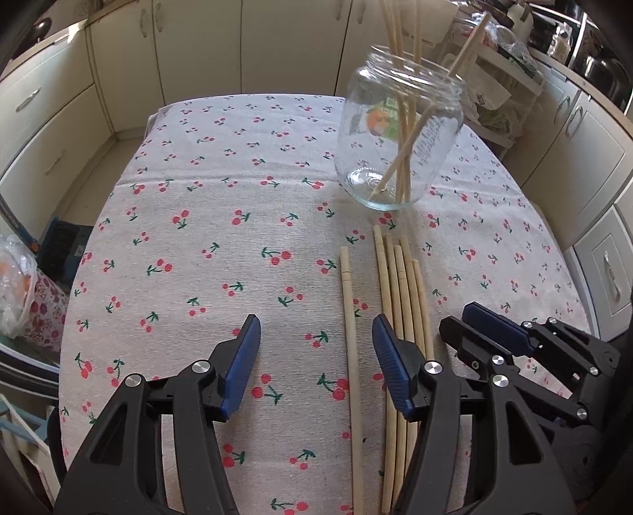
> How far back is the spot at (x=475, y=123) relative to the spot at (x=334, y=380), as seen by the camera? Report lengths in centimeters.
approximately 47.5 cm
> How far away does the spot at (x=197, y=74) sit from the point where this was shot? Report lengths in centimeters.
approximately 68.0 cm
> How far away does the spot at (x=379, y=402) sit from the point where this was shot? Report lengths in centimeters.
approximately 11.4 cm
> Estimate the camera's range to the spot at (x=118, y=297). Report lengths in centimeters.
approximately 12.1 cm
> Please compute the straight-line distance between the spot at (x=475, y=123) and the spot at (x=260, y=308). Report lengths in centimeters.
approximately 87.4 cm
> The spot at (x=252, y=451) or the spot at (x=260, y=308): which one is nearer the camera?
the spot at (x=252, y=451)
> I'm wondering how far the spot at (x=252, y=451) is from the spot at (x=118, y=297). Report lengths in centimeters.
approximately 12.5 cm
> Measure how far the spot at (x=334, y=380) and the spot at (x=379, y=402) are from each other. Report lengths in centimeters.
approximately 2.9 cm
